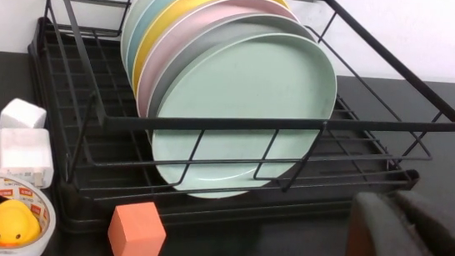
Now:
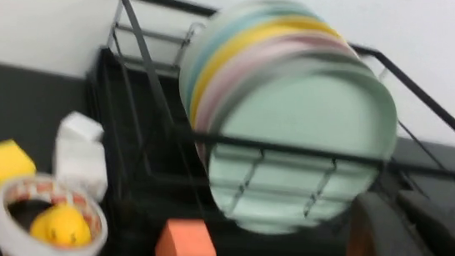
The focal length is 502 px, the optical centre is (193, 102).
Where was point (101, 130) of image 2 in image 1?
[43, 114]
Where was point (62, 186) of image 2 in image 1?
[7, 179]
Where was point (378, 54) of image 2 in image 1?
out of view
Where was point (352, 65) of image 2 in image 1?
[286, 28]
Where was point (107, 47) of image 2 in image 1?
[45, 18]
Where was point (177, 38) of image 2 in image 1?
[119, 2]
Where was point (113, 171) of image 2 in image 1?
[60, 155]
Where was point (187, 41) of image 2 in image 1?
[129, 4]
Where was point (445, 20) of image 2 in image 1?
out of view
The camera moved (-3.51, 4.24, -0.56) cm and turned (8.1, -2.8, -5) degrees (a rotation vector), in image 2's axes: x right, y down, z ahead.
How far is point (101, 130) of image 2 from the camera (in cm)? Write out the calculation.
Match in image 1: (43, 114)
Lens distortion: small
Without the rotation = (43, 114) rotated by (-8.1, 2.8, 5) degrees = (64, 173)
Disparity in y = 173 − 130 = 43 px
Pixels from centre = 173 − 102 = 71 px
Depth = (focal length × move down − pixels from centre × move ahead) / disparity = (502 × 4.24 − 71 × (-0.56)) / 43 = (2128.48 − (-39.76)) / 43 = 2168.24 / 43 = 50.4 cm
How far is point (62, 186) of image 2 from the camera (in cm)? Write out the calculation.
Match in image 1: (7, 179)
Lens distortion: small
Without the rotation = (7, 179) rotated by (-8.1, 2.8, 5) degrees = (20, 236)
Disparity in y = 236 − 186 = 50 px
Pixels from centre = 236 − 102 = 134 px
Depth = (focal length × move down − pixels from centre × move ahead) / disparity = (502 × 4.24 − 134 × (-0.56)) / 50 = (2128.48 − (-75.04)) / 50 = 2203.52 / 50 = 44.1 cm
